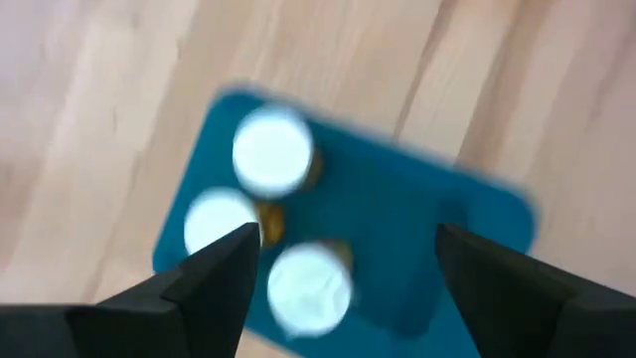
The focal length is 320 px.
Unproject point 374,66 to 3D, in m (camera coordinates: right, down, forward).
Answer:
(0.038, -0.083, 0.229)

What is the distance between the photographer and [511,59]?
0.704 ft

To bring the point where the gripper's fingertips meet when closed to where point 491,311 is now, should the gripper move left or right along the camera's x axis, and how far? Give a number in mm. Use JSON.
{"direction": "right", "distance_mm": 32}

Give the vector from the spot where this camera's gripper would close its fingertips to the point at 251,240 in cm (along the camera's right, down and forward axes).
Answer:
(-3.1, -0.2, -1.3)

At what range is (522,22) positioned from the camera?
8.41 inches

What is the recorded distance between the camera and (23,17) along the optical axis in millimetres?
275

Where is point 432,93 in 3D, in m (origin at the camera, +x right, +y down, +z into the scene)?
(0.078, -0.061, 0.222)

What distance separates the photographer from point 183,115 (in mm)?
251

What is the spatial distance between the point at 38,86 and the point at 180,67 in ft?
0.44

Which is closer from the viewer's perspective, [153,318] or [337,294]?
[153,318]

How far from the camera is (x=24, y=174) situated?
10.78 inches

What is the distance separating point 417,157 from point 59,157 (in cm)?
29.2

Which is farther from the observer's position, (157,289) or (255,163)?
(255,163)

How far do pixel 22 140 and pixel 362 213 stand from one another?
0.970 ft

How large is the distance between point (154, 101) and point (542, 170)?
0.29m

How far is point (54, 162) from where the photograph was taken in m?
0.27

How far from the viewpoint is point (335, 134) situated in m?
0.23

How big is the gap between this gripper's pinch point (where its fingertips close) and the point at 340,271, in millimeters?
61

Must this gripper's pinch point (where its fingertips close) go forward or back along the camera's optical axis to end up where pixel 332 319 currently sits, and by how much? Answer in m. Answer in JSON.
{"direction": "forward", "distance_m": 0.054}

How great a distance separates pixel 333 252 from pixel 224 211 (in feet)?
0.21

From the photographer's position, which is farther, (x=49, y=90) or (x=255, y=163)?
(x=49, y=90)

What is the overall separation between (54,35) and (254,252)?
0.998 ft

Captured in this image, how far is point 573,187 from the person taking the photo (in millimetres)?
208

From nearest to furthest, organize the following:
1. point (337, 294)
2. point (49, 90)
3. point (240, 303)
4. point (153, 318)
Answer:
point (153, 318), point (240, 303), point (337, 294), point (49, 90)

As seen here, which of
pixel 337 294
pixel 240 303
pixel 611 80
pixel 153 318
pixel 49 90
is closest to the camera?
pixel 153 318

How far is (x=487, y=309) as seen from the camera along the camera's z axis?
80 millimetres

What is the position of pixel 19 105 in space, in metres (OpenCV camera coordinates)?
(-0.260, -0.066, 0.275)
